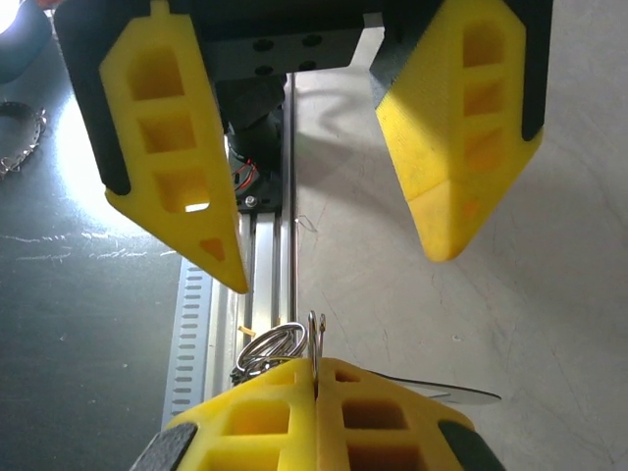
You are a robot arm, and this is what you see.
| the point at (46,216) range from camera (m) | 0.500 |
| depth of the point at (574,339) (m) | 0.379 |
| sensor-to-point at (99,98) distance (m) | 0.078 |
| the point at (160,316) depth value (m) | 0.433 |
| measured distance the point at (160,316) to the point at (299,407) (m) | 0.404 |
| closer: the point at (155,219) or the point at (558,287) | point at (155,219) |
